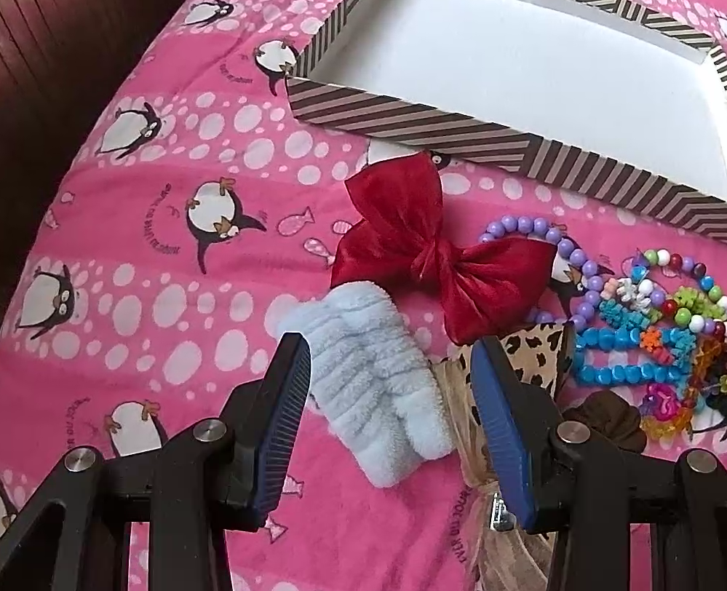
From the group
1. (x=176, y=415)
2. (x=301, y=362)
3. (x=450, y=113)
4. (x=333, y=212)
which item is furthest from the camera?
(x=333, y=212)

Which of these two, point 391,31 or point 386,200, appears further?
point 391,31

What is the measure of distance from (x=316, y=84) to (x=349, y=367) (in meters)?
0.162

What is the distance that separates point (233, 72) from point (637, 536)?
37.8cm

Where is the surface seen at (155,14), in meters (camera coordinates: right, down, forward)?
(-0.295, -0.373, 0.480)

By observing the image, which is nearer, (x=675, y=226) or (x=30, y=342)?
(x=30, y=342)

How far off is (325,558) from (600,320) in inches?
6.95

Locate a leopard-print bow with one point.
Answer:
(533, 356)

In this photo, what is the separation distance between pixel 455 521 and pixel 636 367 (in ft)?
0.380

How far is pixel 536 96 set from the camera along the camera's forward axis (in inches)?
10.86

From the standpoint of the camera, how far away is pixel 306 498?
0.182 metres

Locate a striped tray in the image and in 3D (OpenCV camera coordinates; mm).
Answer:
(445, 130), at (45, -90, 233)

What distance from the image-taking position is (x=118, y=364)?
206 mm

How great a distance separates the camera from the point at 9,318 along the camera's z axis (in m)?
0.217

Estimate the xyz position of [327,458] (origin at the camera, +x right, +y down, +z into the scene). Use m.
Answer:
(-0.017, 0.073, 0.190)

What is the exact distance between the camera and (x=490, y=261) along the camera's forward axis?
0.206 m

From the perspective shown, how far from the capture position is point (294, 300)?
22.0 cm

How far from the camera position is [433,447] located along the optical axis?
16.6 centimetres

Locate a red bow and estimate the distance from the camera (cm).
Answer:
(438, 254), 20.7 cm

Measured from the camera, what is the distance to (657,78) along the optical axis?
0.951ft

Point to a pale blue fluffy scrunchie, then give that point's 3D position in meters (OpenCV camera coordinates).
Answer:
(372, 392), at (0.003, 0.037, 0.167)
